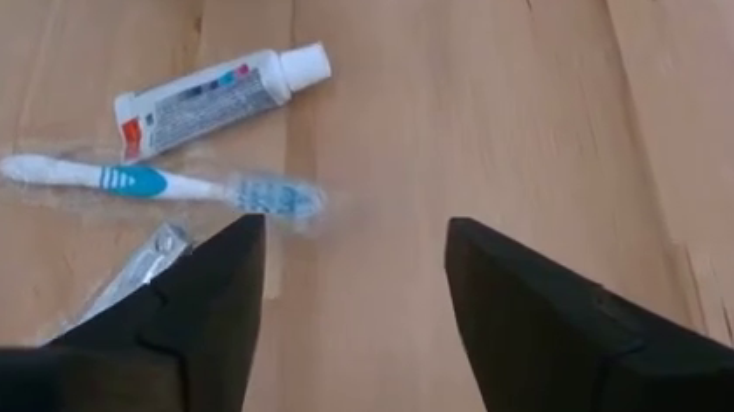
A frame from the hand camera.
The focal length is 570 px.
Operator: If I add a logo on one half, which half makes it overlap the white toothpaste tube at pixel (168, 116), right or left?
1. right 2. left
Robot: 2
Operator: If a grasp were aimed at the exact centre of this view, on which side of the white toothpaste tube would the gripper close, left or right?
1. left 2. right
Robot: 2
